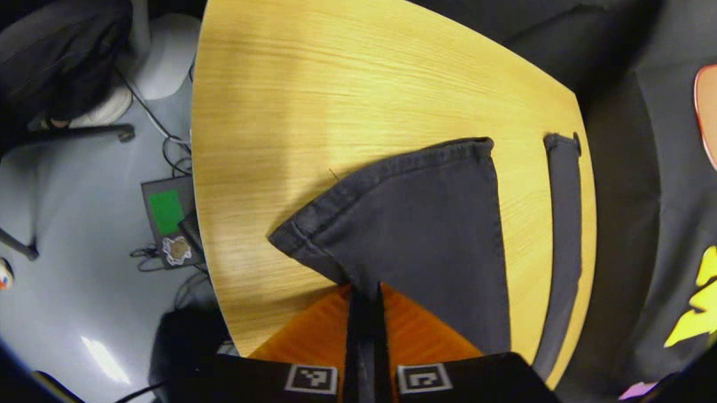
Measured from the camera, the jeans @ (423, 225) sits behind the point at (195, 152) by 0.065 m.
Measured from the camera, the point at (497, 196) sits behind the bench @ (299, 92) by 0.085 m.
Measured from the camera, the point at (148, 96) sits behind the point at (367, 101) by 0.433 m.
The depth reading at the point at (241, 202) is 0.121 m.
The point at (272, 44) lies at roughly 0.127 m from the camera.
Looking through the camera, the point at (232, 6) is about 0.111 m away.
